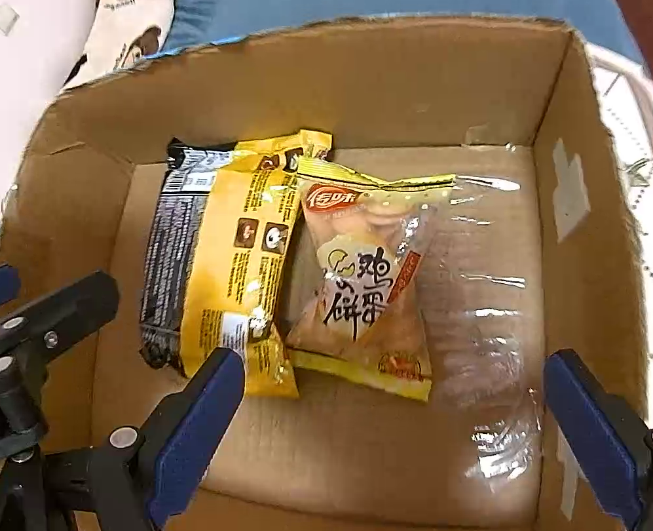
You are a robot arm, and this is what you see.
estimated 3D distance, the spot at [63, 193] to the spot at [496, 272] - 11.8 inches
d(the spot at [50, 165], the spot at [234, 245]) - 6.4 inches
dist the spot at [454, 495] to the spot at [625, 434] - 6.1 inches
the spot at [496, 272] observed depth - 8.2 inches
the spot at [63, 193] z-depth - 9.9 inches
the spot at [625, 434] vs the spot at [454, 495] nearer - The spot at [625, 434]
